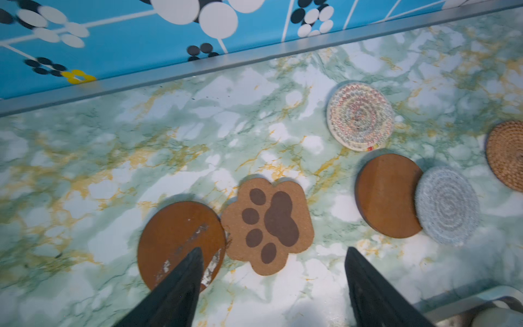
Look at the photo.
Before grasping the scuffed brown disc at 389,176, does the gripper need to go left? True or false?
false
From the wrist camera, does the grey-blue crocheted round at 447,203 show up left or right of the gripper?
right
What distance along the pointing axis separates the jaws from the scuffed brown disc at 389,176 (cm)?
approx. 16.1 centimeters
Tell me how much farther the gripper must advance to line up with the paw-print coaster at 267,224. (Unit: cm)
approx. 12.2 centimeters
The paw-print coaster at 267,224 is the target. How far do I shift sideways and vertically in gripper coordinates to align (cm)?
0.3 centimeters left, then 10.7 centimeters down
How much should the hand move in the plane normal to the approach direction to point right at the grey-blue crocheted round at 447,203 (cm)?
25.3 centimeters right, then 9.0 centimeters down
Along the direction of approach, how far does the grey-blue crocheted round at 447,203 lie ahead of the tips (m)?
approx. 0.140 meters
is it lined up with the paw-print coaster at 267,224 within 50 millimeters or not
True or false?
false
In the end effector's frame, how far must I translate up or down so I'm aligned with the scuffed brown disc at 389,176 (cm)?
6.0 centimeters down
